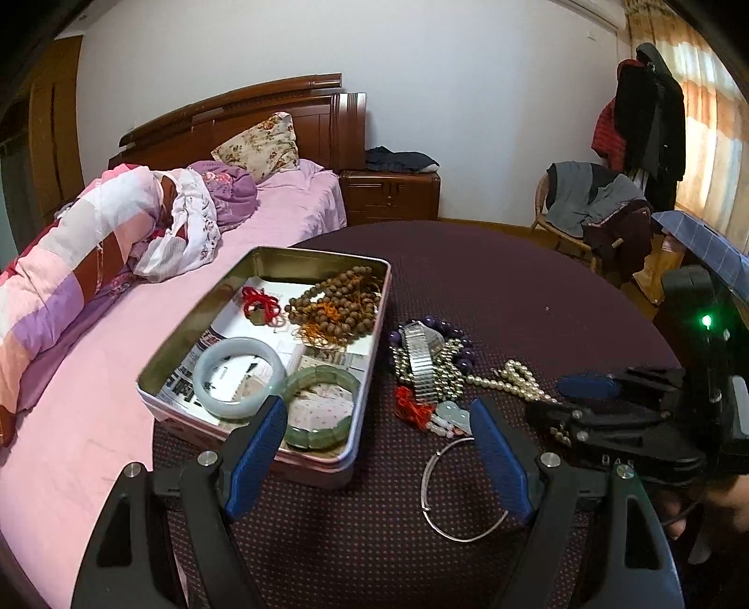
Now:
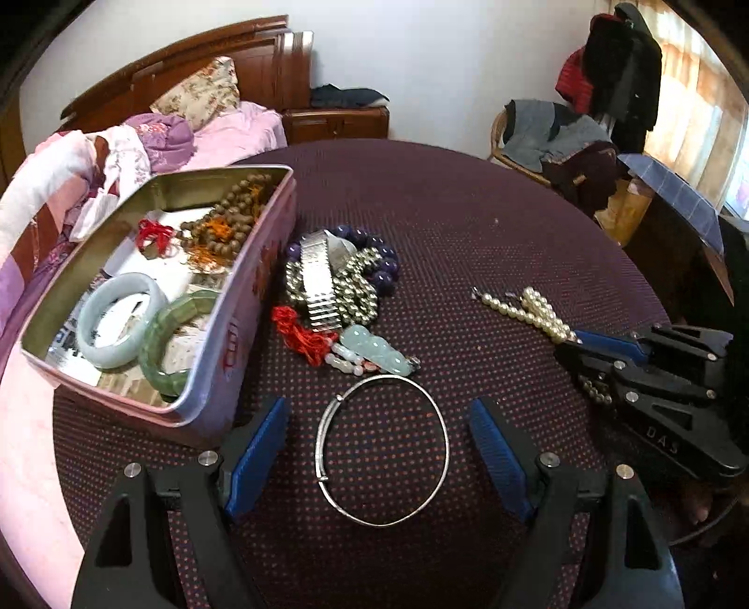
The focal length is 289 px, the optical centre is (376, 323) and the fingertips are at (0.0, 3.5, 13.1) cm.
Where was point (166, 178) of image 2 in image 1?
[266, 250]
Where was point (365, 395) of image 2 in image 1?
[454, 452]
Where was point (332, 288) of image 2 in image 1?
[432, 373]
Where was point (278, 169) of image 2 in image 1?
[377, 262]
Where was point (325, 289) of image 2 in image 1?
[427, 374]
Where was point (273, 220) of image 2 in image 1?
[383, 312]
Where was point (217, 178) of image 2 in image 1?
[315, 259]
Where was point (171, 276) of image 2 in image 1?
[284, 345]
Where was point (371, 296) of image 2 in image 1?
[459, 379]
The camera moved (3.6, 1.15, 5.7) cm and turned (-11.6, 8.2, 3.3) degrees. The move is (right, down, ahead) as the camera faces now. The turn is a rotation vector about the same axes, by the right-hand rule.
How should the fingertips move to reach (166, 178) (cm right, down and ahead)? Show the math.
In image 1: (266, 250)
Lens distortion: too large to triangulate
Estimated depth ≈ 18.9 cm
Right of the camera ≈ -19.6 cm
Down from the camera ≈ -13.5 cm
From the fingertips = (right, down, depth) - fingertips = (-19.6, -13.5, 18.9) - (0.0, 3.5, 13.1) = (-19.6, -17.0, 5.8) cm
Would closing now pinch that exact spot? no
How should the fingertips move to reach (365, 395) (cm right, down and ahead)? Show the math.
In image 1: (454, 452)
Lens distortion: too large to triangulate
Estimated depth ≈ 14.1 cm
Right of the camera = (x - centre x) * depth / focal length = (365 - 376) * 14.1 / 289 = -0.5 cm
Down from the camera = (y - centre y) * depth / focal length = (395 - 323) * 14.1 / 289 = 3.5 cm
From the fingertips = (right, down, depth) - fingertips = (-0.5, 3.5, 14.1) - (0.0, 3.5, 13.1) = (-0.5, 0.0, 1.0) cm
Would closing now pinch that exact spot? maybe
